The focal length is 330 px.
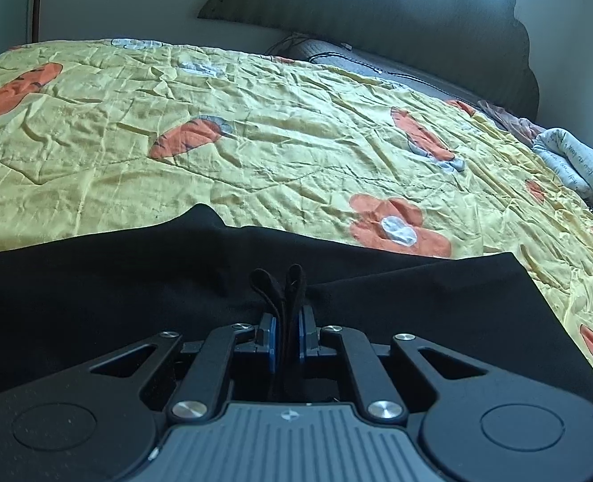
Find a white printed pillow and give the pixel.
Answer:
(582, 167)

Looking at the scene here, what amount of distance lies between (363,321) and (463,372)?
4.43 inches

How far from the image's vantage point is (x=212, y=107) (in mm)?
358

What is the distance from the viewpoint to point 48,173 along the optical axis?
7.97 inches

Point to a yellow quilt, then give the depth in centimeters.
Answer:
(248, 136), 32.4 centimeters

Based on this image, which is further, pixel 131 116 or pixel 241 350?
pixel 131 116

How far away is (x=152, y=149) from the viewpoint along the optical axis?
26.5cm

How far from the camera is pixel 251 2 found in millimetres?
1111

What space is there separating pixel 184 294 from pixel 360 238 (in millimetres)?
143

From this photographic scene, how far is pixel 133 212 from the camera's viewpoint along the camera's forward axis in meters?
0.205

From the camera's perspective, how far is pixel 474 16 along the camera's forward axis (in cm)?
124.2

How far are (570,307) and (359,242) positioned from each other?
0.888ft

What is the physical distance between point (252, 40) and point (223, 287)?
137.8 centimetres

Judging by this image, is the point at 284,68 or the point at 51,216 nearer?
the point at 51,216

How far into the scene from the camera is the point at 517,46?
1376 mm

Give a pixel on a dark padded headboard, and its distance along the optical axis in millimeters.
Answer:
(404, 3), 1184 millimeters

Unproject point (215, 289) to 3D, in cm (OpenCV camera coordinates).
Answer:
(-4.3, 2.6, 17.3)

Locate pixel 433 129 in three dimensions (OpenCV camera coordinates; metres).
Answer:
(0.250, -0.200, 0.545)

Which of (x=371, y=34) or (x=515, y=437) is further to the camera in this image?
(x=371, y=34)

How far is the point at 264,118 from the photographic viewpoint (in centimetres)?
35.5
